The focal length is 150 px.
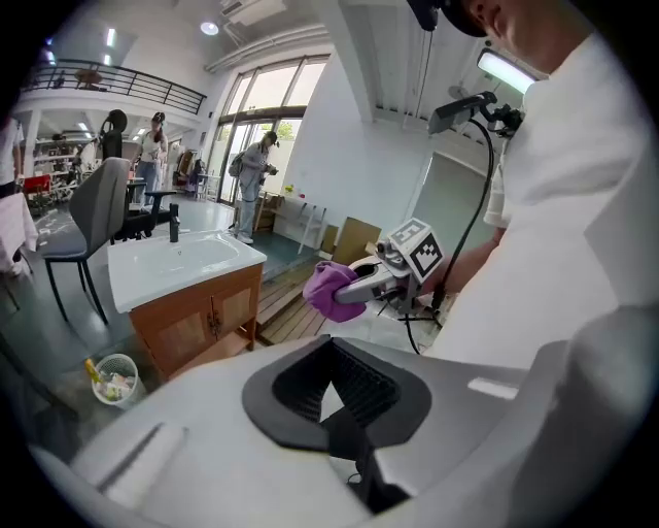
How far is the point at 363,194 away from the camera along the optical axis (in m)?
2.52

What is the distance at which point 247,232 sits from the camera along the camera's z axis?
215.5 cm

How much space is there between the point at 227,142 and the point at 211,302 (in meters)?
5.58

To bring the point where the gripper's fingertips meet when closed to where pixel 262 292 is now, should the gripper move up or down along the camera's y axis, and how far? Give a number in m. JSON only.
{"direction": "down", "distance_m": 0.244}

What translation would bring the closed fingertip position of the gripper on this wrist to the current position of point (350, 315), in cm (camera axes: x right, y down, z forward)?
(3.1, 4.7, 17.0)

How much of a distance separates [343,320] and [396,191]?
2662 millimetres

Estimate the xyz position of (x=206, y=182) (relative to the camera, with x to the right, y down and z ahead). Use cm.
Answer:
(-403.8, -259.9, 398.0)

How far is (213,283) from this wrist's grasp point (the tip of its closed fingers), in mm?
596

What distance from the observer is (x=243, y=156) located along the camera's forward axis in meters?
1.71

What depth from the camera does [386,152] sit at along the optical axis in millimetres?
2235

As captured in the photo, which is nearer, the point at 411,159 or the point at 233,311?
the point at 233,311

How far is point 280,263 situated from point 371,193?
1.87 meters

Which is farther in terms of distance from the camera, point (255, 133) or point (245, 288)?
point (255, 133)

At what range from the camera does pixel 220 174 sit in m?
3.87

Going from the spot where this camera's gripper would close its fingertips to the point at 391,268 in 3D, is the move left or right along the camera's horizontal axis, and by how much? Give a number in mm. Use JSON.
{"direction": "right", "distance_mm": 93}

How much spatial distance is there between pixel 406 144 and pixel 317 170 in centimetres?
163.4

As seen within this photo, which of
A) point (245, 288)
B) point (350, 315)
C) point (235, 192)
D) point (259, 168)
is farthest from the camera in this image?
point (235, 192)

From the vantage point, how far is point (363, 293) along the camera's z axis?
0.806 ft

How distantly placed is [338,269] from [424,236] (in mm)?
150

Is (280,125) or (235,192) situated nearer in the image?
(280,125)

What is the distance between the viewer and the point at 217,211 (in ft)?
10.59

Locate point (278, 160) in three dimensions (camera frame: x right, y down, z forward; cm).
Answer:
(-122.8, -242.1, 325.2)

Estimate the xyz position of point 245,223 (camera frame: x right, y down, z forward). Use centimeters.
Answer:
(-123.5, -55.8, 208.9)

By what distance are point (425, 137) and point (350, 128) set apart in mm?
1325

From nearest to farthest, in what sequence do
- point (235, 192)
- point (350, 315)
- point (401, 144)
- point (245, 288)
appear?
point (350, 315), point (245, 288), point (401, 144), point (235, 192)

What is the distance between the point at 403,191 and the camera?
2315mm

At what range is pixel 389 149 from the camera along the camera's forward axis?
7.234 ft
